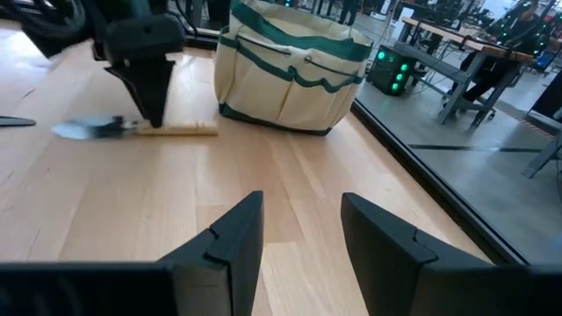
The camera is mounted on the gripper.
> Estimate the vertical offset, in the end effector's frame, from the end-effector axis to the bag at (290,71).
up 3.4 centimetres
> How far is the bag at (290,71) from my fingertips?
25.8 centimetres
